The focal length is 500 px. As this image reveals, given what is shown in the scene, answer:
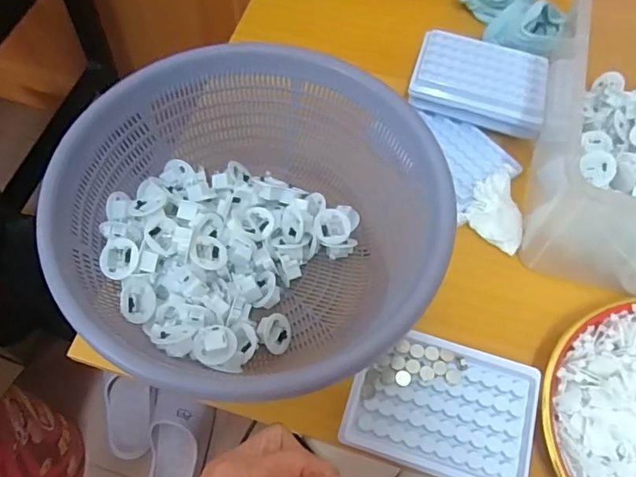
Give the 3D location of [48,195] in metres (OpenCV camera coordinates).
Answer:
(-0.192, -0.030, 0.347)

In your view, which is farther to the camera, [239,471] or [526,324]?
[526,324]

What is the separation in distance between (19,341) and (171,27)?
58.3 cm

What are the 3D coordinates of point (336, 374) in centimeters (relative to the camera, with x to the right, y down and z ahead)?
(1.1, 8.5, 30.9)

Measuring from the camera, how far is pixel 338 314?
1.404 feet

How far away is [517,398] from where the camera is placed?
1.242 feet

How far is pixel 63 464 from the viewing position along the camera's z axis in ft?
2.29

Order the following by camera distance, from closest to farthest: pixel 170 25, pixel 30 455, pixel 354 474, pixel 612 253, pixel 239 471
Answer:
pixel 239 471 < pixel 354 474 < pixel 612 253 < pixel 30 455 < pixel 170 25

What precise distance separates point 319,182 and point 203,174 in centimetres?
11.0

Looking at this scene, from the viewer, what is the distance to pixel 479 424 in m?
0.37

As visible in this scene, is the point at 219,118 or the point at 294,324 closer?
the point at 294,324

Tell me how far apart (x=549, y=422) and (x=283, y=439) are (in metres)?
0.21

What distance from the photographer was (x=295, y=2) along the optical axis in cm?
64.0

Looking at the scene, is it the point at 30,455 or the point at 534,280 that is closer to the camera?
the point at 534,280

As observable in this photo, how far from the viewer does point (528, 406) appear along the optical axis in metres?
0.38

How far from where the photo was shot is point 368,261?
1.472 ft

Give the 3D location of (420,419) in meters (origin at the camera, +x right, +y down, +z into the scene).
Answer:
(0.075, 0.134, 0.364)

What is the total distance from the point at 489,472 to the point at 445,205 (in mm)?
192

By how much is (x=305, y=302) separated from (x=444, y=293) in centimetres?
12.4

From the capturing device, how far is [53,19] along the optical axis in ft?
3.53

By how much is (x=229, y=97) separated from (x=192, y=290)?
0.18m

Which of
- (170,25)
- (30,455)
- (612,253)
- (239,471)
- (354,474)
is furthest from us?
(170,25)

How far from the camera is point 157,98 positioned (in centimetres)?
42.3
